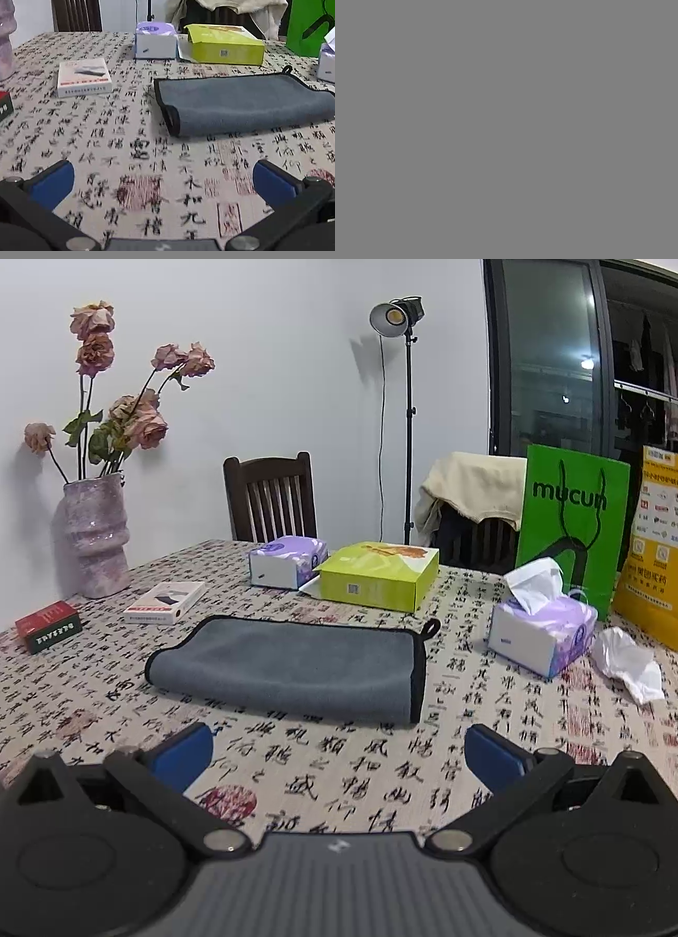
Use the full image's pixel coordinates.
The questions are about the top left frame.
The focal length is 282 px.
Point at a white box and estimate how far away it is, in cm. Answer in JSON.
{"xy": [85, 78], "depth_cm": 49.1}
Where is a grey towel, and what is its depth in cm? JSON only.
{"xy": [245, 104], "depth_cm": 41.8}
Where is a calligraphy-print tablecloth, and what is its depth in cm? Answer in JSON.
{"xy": [128, 163], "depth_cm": 32.2}
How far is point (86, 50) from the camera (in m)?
0.720
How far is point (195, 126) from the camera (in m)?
0.360
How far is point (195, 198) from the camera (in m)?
0.272
